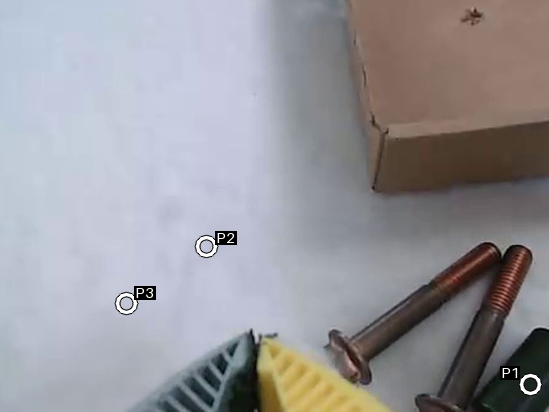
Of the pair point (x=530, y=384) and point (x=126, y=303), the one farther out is point (x=126, y=303).
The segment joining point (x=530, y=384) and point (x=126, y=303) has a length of 14 cm.
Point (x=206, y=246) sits 22 cm from the camera.
